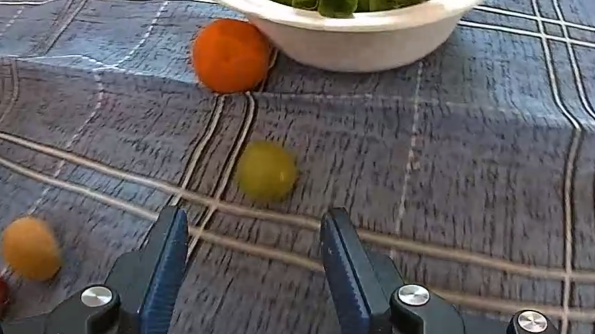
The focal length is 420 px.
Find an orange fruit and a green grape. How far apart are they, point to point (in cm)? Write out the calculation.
Orange fruit: at (231, 53), depth ≈ 17.6 cm
Green grape: at (265, 169), depth ≈ 14.8 cm
Difference in the image plane ≈ 4.7 cm
Depth difference = 17.6 - 14.8 = 2.8 cm
Distance = √(difference in the image plane² + depth difference²) = √(4.7² + 2.8²) = 5.5 cm
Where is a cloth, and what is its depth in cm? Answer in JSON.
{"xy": [578, 159], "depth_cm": 12.8}
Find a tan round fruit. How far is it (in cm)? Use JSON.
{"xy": [29, 251], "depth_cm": 14.0}
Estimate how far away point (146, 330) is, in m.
0.07
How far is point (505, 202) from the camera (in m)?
0.13
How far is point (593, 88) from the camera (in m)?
0.15
